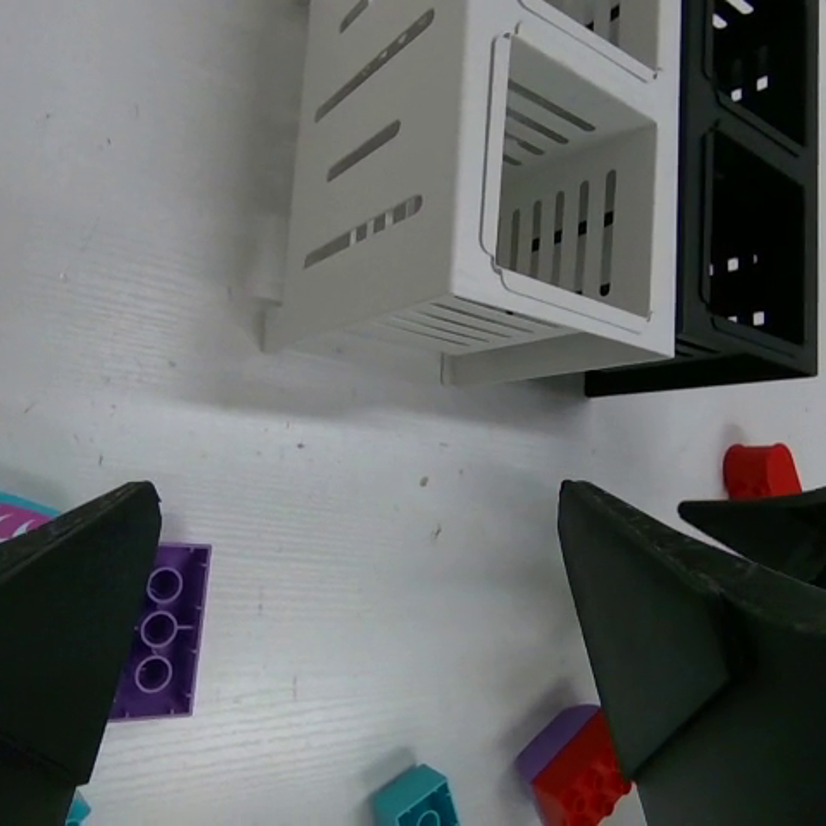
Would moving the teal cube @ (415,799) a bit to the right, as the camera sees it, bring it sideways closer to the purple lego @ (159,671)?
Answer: no
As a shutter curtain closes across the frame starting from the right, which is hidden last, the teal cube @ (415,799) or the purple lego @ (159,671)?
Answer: the purple lego
